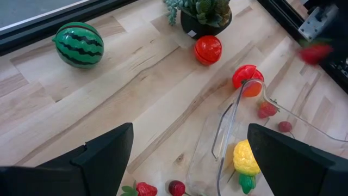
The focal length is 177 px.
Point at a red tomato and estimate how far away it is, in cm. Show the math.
Position in the image: (208, 49)
Opposite edges: (207, 35), (207, 65)
Size in pixels = 65 - 35 = 30 px
Real size ≈ 5.6 cm
Distance from the camera = focal length * real size / size in pixels = 177 * 5.6 / 30 = 33.0 cm
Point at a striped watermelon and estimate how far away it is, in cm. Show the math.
Position in the image: (79, 44)
Opposite edges: (63, 60), (95, 29)
Size in pixels = sqrt((95 - 63)^2 + (60 - 29)^2) = 45 px
Real size ≈ 6.2 cm
Distance from the camera = focal length * real size / size in pixels = 177 * 6.2 / 45 = 24.4 cm
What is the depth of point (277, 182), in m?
0.081
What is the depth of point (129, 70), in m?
0.298
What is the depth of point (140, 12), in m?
0.348
